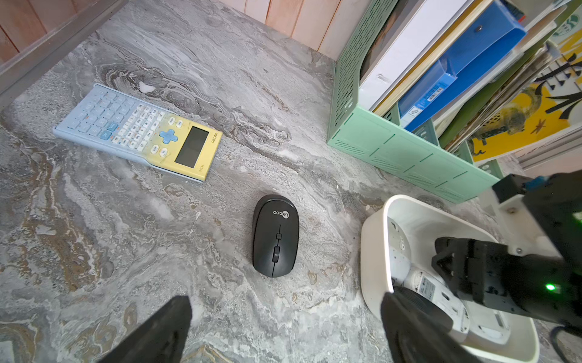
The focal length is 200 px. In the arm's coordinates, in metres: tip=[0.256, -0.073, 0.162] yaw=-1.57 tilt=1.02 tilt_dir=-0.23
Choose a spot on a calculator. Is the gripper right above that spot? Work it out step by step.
Calculator: pixel (114, 122)
Going straight down, the gripper lands at: (237, 304)
Error right in the picture ≈ -0.166 m
Error up in the picture ≈ 0.176 m
Picture right, in the arm's axes = (cos(yaw), sin(yaw)) = (cos(-1.57), sin(-1.57)) = (0.001, -1.000)
Picture up, in the arm's axes = (-sin(yaw), cos(yaw)) = (1.000, 0.001)
Move = error right × picture right + error up × picture up = -0.166 × (0.001, -1.000) + 0.176 × (1.000, 0.001) = (0.176, 0.166) m
Target = tip + move = (0.256, -0.073) + (0.176, 0.166) = (0.432, 0.093) m
Distance to move = √(0.176² + 0.166²) = 0.242 m
Lined up (within 0.02 m)? 0.242 ≥ 0.02, so no
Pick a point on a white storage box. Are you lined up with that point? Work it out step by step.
White storage box: pixel (425, 223)
Going straight down, the gripper lands at: (237, 304)
Error right in the picture ≈ 0.282 m
Error up in the picture ≈ 0.106 m
Picture right, in the arm's axes = (cos(yaw), sin(yaw)) = (cos(-1.57), sin(-1.57)) = (0.001, -1.000)
Picture up, in the arm's axes = (-sin(yaw), cos(yaw)) = (1.000, 0.001)
Move = error right × picture right + error up × picture up = 0.282 × (0.001, -1.000) + 0.106 × (1.000, 0.001) = (0.106, -0.282) m
Target = tip + move = (0.256, -0.073) + (0.106, -0.282) = (0.362, -0.355) m
Distance to move = √(0.106² + (-0.282)²) = 0.301 m
Lined up (within 0.02 m)? 0.301 ≥ 0.02, so no
